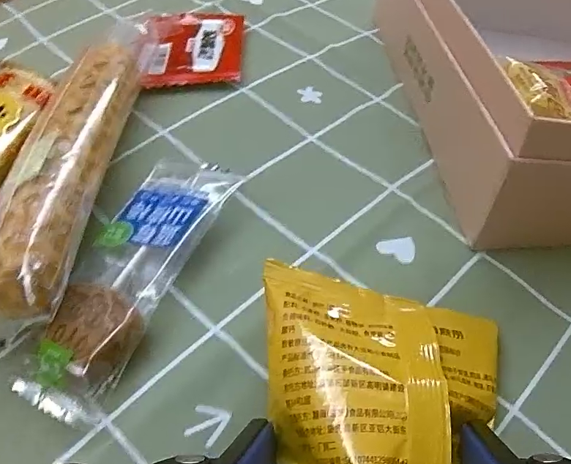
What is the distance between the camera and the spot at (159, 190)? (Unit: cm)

Its depth is about 22.1 cm.

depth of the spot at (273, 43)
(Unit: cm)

It's about 30.7 cm away.

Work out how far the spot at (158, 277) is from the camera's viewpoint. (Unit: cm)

19.3 cm, roughly.

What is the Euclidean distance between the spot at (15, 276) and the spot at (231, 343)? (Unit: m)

I get 0.077 m.

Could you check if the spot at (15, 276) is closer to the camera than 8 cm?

no

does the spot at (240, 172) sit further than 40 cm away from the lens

no

